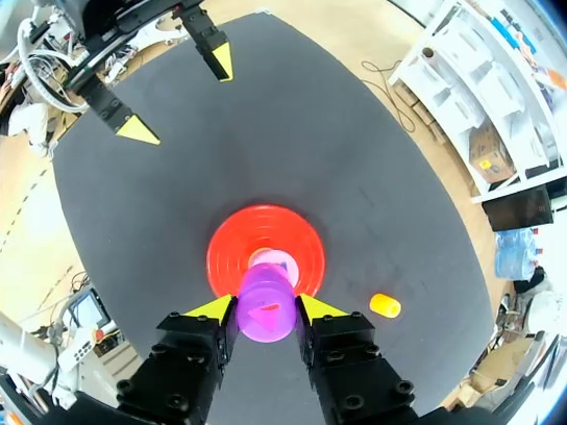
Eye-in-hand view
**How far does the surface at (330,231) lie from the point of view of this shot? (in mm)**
338

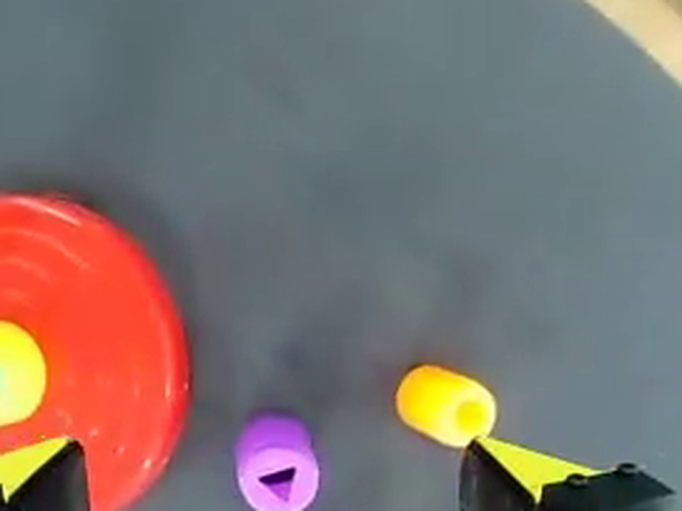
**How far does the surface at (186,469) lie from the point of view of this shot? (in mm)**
233

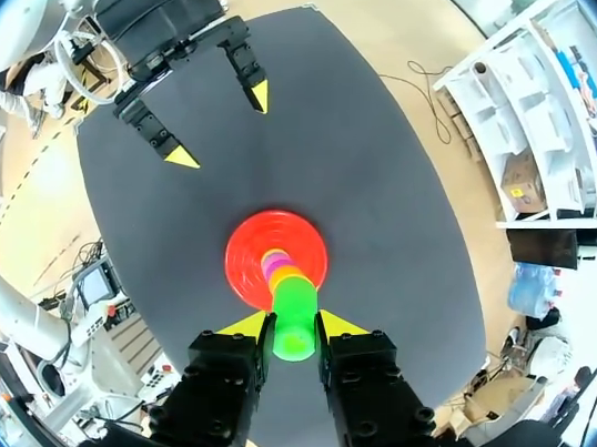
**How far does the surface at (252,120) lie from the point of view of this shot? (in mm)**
390

